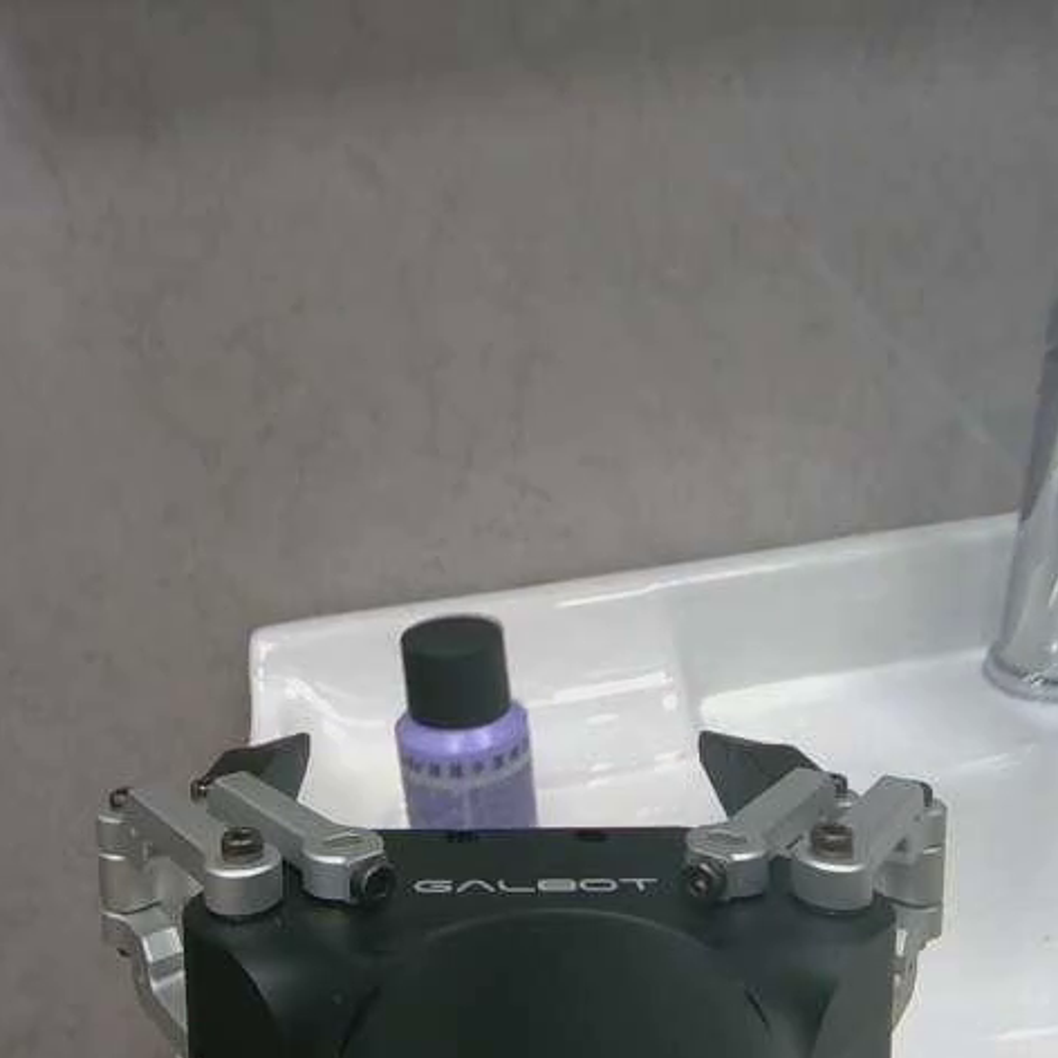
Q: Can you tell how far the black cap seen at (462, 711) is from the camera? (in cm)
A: Estimated at 24.9 cm.
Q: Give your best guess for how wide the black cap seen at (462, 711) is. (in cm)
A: Around 3.4 cm, I'd say.
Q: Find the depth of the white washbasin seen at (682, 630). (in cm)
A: The white washbasin seen at (682, 630) sits about 38.9 cm away.
